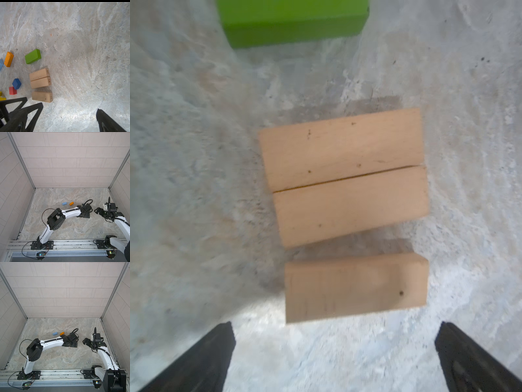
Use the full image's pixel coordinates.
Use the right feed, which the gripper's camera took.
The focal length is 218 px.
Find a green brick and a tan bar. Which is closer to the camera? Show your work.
Green brick: pixel (292, 22), depth ≈ 8.7 cm
Tan bar: pixel (356, 287), depth ≈ 10.9 cm
Comparison: 8.7 < 10.9
Closer: green brick
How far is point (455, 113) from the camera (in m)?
0.123
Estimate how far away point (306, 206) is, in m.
0.098
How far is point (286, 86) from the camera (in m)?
0.103
